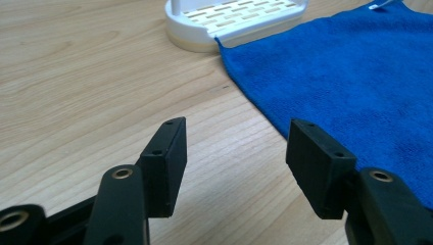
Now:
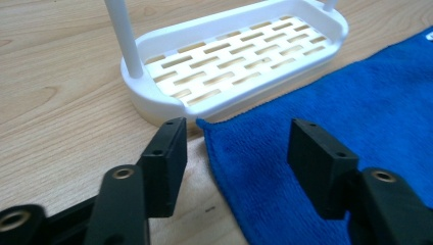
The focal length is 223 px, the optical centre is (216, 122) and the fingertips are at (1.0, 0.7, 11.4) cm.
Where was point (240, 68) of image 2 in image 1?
[246, 12]
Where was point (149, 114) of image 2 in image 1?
[182, 39]
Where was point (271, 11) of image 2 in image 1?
out of view
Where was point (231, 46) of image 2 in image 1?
[238, 1]
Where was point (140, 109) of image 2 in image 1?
[175, 37]
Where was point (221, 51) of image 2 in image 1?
[232, 4]
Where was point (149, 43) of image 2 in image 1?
out of view
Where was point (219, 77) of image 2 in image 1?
[233, 15]
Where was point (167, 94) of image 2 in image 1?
[196, 23]
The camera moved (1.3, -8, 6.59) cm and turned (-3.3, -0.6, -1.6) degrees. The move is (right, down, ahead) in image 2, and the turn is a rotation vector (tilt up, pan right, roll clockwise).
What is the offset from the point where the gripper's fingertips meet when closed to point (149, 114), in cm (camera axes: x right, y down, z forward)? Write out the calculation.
Same point in image 1: (182, 39)
Lens distortion: small
Without the rotation = (182, 39) rotated by (3.3, 0.6, 1.6) degrees = (186, 23)
Shift in y = 23 - 114 = -91 px
Pixels from centre = 23 - 122 = -99 px
Depth = (focal length * move down - pixels from centre * move ahead) / shift = (223 * (-8) - (-99) * 6.59) / (-91) = (-1784 - (-652.41)) / (-91) = -1131.59 / (-91) = 12.4 cm
Right of the camera = (x - centre x) * depth / focal length = (149 - 216) * 12.4 / 223 = -3.7 cm
Down from the camera = (y - centre y) * depth / focal length = (114 - 122) * 12.4 / 223 = -0.4 cm
From the fingertips = (right, down, depth) - fingertips = (-3.7, -0.4, 12.4) - (1.0, 0.7, 11.4) = (-4.7, -1.1, 1.0) cm
If I closed now, would that point be between the fingertips? maybe
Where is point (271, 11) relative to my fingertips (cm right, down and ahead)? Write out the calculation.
Same point in image 1: out of view, so can't triangulate
Depth: about 18.0 cm
Right of the camera = (x - centre x) * depth / focal length = (271 - 216) * 18.0 / 223 = 4.4 cm
Down from the camera = (y - centre y) * depth / focal length = (11 - 122) * 18.0 / 223 = -9.0 cm
From the fingertips = (right, down, depth) - fingertips = (4.4, -9.0, 18.0) - (1.0, 0.7, 11.4) = (3.4, -9.7, 6.6) cm
If I closed now, would that point be between the fingertips? no
